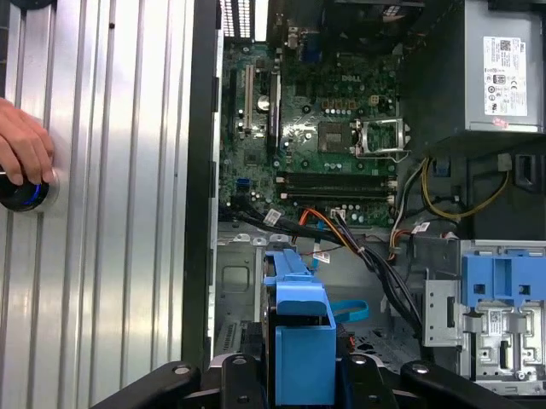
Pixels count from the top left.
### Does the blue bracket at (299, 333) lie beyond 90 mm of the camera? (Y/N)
Y

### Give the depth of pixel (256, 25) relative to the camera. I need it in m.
0.415 m

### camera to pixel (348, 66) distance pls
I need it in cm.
46.3 cm

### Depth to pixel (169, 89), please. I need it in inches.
18.5 in

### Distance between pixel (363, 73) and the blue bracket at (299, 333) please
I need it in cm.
43.1 cm

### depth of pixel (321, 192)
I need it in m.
0.444 m

